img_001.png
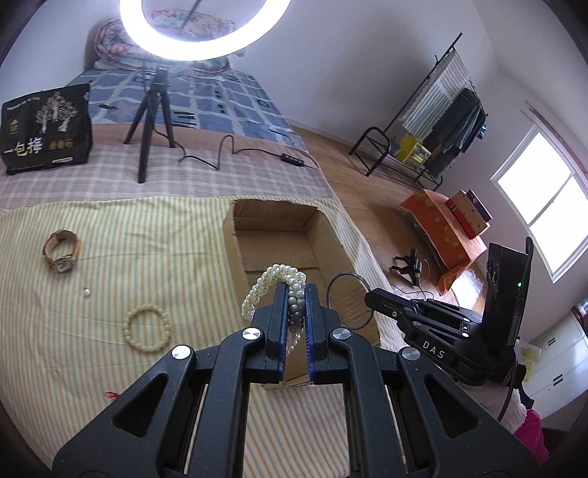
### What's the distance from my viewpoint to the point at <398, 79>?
1624 millimetres

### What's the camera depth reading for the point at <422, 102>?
1470 millimetres

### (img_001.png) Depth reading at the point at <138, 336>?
192 millimetres

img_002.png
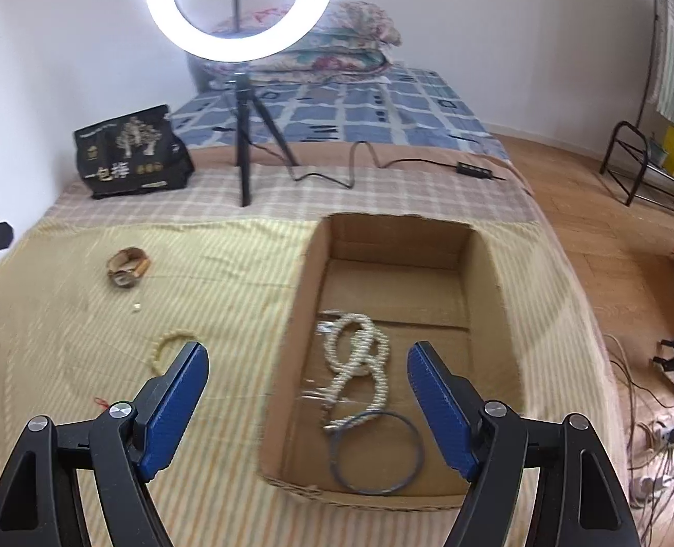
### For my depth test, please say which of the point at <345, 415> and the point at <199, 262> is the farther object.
The point at <199, 262>

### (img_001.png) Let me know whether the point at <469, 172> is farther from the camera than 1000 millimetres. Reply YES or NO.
YES

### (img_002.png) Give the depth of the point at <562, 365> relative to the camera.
261 millimetres

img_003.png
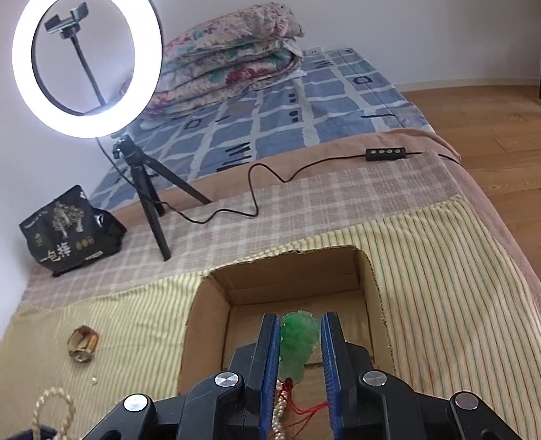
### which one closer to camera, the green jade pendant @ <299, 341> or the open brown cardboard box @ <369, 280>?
The green jade pendant

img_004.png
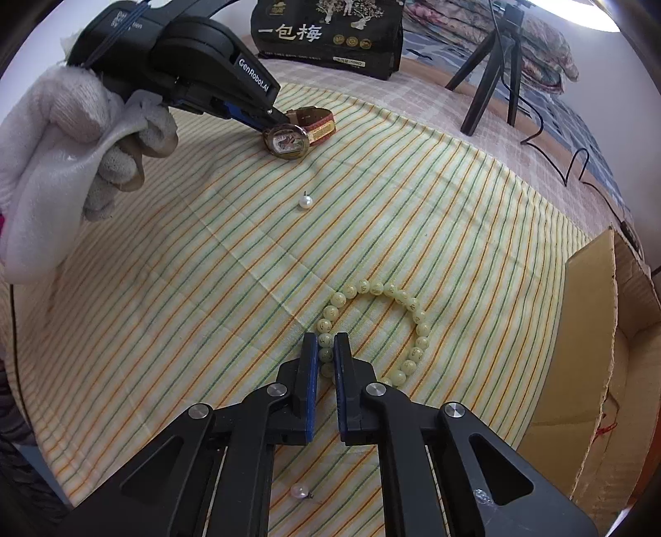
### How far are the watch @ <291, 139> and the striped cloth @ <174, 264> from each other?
120 millimetres

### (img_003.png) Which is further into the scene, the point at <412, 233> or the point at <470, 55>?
The point at <470, 55>

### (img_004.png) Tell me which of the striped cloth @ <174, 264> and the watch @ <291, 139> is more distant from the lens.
The watch

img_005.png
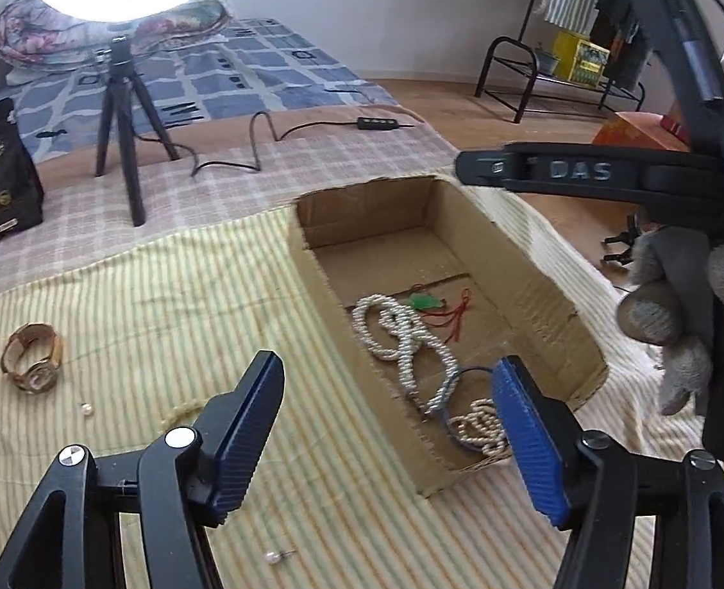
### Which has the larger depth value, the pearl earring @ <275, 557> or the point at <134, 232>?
The point at <134, 232>

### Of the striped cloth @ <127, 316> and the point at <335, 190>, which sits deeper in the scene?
The point at <335, 190>

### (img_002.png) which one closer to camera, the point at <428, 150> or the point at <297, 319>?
The point at <297, 319>

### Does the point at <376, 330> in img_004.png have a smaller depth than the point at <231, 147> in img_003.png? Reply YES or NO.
YES

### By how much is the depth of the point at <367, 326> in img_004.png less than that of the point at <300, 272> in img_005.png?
211 millimetres

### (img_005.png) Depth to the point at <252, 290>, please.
336 millimetres

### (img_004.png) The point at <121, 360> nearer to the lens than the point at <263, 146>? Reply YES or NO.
YES

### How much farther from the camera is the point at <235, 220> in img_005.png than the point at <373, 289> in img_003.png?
151 millimetres

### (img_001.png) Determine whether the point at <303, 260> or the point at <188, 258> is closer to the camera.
The point at <188, 258>

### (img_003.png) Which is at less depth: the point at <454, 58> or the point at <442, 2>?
The point at <442, 2>

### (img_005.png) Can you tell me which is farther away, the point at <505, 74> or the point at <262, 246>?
The point at <505, 74>

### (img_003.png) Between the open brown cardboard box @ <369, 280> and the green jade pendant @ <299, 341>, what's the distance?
156 millimetres

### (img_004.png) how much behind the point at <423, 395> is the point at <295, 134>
51 millimetres

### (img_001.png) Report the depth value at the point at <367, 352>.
65 millimetres

